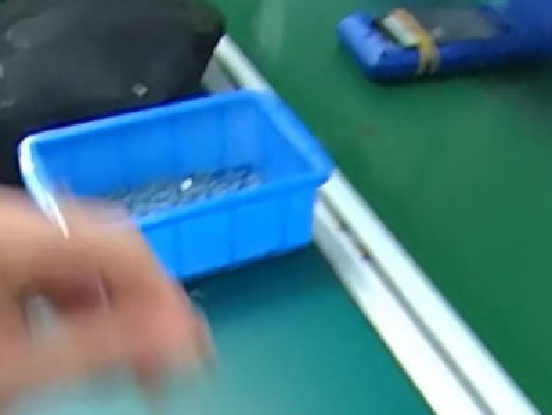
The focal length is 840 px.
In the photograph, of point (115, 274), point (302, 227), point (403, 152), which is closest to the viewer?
point (115, 274)

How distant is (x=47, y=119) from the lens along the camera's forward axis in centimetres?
46.7

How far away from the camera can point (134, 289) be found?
9.43 inches

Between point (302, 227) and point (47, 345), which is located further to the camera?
point (302, 227)

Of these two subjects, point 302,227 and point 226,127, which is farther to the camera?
point 226,127

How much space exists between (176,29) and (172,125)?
7.8cm

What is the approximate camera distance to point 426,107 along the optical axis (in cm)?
102.1

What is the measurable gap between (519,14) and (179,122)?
1.125 ft

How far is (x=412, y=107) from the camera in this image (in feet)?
3.318

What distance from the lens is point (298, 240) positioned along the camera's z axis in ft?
1.540

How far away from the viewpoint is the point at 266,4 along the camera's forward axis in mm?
1968

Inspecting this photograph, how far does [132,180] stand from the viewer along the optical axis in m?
0.488

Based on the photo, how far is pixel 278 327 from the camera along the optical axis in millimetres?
438

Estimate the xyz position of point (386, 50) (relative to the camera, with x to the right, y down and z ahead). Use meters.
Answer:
(0.086, -0.123, 0.655)

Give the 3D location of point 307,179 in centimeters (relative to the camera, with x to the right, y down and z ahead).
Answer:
(1.7, -1.5, 43.6)

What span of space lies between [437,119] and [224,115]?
23.33 inches

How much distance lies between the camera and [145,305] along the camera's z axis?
0.788 feet

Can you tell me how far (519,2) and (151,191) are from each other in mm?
379

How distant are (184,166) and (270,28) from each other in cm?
159.9

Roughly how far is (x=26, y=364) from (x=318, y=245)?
0.246m

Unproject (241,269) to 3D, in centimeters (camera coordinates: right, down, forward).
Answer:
(-1.9, 3.4, 45.8)

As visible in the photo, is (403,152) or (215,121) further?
(403,152)

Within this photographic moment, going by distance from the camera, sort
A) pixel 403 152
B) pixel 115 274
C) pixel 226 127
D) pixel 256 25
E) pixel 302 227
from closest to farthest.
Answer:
1. pixel 115 274
2. pixel 302 227
3. pixel 226 127
4. pixel 403 152
5. pixel 256 25
